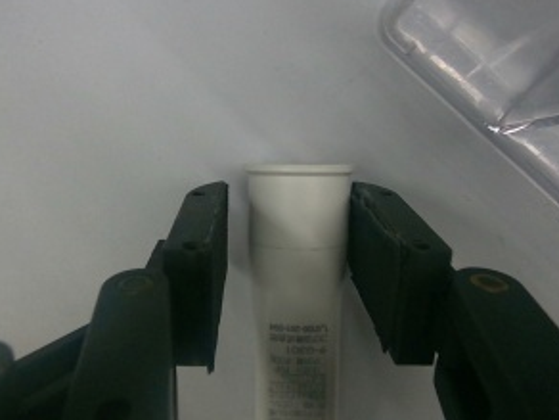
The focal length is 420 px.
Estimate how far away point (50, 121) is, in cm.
12.1
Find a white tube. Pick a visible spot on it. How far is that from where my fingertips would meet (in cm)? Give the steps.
Where the fingertips would meet: pixel (284, 215), depth ≈ 11.2 cm
White tube: pixel (299, 192), depth ≈ 7.7 cm
Forward = object depth - fingertip depth = 7.7 - 11.2 = -3.5 cm
Right of the fingertips ≈ 0.0 cm
Down from the fingertips ≈ -0.6 cm
Total distance = √(forward² + right² + down²) = √((-3.5)² + 0.0² + (-0.6)²) = 3.6 cm
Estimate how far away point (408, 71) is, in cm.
11.1
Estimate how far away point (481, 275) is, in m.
0.07
